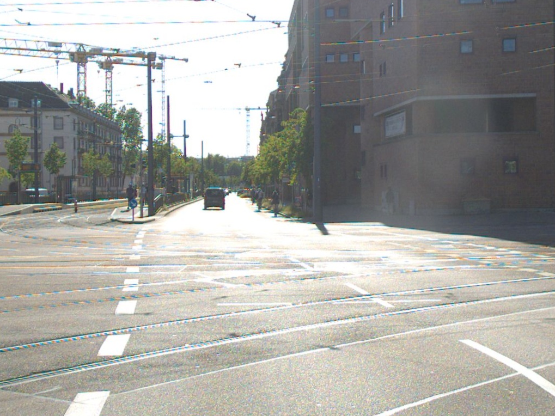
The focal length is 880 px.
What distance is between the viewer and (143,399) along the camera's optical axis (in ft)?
22.5

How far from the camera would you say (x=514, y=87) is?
4969cm

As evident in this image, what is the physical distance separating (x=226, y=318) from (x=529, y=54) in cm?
4223

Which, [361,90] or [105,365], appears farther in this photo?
[361,90]

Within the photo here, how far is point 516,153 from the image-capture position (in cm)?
4978

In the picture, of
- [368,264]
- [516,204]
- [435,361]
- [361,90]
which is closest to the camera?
[435,361]

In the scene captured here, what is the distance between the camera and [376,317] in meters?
11.0

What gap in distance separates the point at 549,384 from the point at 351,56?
71.1 meters

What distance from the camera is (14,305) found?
12962 mm

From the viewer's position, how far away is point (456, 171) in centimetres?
5045

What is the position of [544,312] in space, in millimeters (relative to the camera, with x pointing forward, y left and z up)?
(10806, -3295, -1233)

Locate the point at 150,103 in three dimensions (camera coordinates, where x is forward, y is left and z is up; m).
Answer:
(55.90, 8.09, 6.35)

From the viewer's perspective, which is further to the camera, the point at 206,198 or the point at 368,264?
the point at 206,198

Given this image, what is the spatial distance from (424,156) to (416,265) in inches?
1329

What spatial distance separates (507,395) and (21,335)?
586cm

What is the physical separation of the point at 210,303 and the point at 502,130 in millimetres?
52478

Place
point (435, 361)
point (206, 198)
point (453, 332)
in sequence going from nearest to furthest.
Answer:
point (435, 361)
point (453, 332)
point (206, 198)

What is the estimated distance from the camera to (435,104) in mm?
53856

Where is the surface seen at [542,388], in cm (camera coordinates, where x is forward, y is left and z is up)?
(654, -197, -128)

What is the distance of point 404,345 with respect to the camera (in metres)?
8.75

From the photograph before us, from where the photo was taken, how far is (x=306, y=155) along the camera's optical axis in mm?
55382

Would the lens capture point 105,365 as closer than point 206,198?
Yes

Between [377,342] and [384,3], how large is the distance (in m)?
52.5
